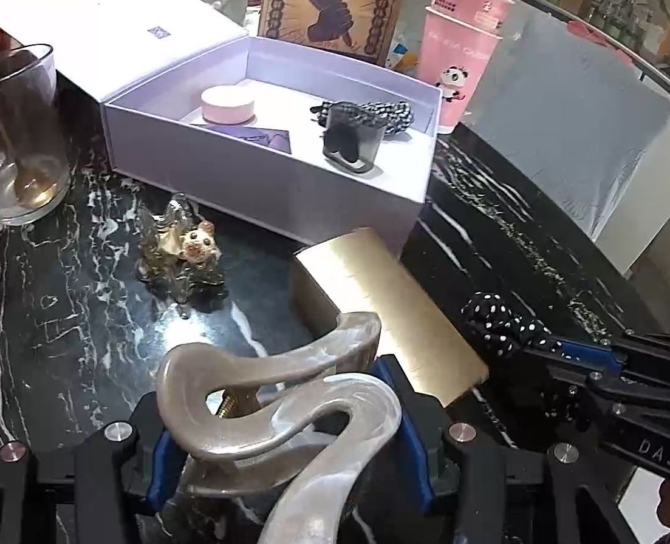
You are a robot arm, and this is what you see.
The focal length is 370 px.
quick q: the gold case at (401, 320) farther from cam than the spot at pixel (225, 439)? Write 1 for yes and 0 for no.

1

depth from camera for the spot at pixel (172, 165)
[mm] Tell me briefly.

224 millimeters.

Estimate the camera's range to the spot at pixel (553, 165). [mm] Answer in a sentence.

The depth is 755 millimeters.

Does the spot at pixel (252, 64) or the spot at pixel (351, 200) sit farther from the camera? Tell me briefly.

Farther: the spot at pixel (252, 64)

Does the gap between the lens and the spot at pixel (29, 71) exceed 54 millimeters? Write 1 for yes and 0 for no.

1

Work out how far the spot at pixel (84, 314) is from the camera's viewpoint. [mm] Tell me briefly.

Approximately 167 millimeters.

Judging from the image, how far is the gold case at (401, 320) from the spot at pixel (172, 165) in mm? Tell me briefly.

Best guess: 176 millimeters.

